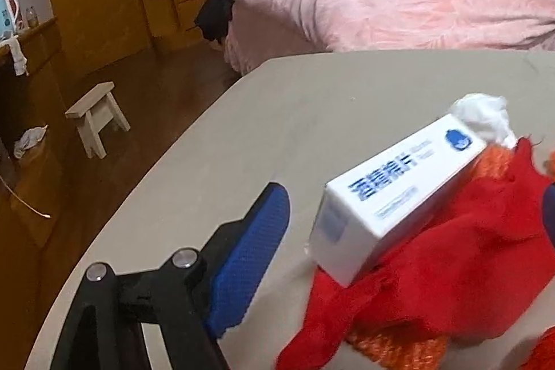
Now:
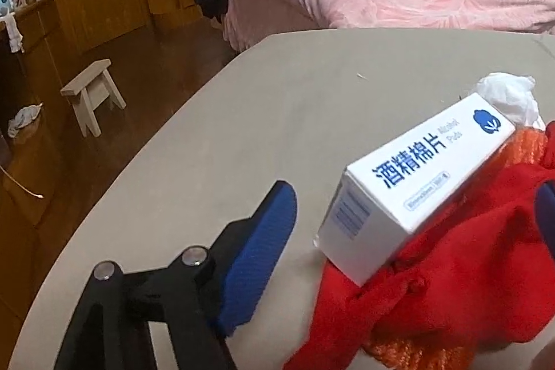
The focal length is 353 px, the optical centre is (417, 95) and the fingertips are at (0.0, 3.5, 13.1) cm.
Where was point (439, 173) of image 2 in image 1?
[409, 187]
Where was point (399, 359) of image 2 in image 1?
[381, 353]
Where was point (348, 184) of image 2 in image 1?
[329, 198]
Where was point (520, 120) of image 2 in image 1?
[492, 138]
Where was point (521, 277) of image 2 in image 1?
[489, 279]
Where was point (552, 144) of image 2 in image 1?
[518, 159]
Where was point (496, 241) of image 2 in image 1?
[462, 247]
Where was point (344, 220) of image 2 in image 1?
[328, 229]
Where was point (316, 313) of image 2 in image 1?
[306, 310]
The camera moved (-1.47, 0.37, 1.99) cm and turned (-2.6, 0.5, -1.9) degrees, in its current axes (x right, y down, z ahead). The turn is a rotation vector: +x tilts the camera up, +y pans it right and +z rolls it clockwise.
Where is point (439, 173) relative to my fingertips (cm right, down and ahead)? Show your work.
In image 1: (409, 187)
Lens distortion: small
Without the rotation = (409, 187) rotated by (2.6, -0.5, 1.9) degrees = (403, 170)
Parallax in x = 403 − 439 = -36 px
Pixels from centre = 403 − 417 = -14 px
Depth = (focal length × move right − pixels from centre × move ahead) / parallax = (353 × (-1.47) − (-14) × 1.99) / (-36) = (-518.91 − (-27.86)) / (-36) = -491.05 / (-36) = 13.6 cm
Right of the camera = (x − centre x) × depth / focal length = (439 − 417) × 13.6 / 353 = 0.8 cm
Down from the camera = (y − centre y) × depth / focal length = (173 − 95) × 13.6 / 353 = 3.0 cm
From the fingertips = (right, down, depth) − fingertips = (0.8, 3.0, 13.6) − (0.0, 3.5, 13.1) = (0.8, -0.5, 0.5) cm
Would closing now pinch that exact spot? maybe
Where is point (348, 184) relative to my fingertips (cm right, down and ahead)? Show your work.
In image 1: (329, 198)
Lens distortion: too large to triangulate
Depth ≈ 11.8 cm
Right of the camera ≈ -2.4 cm
Down from the camera ≈ 3.1 cm
From the fingertips = (right, down, depth) − fingertips = (-2.4, 3.1, 11.8) − (0.0, 3.5, 13.1) = (-2.4, -0.4, -1.3) cm
Would closing now pinch that exact spot? maybe
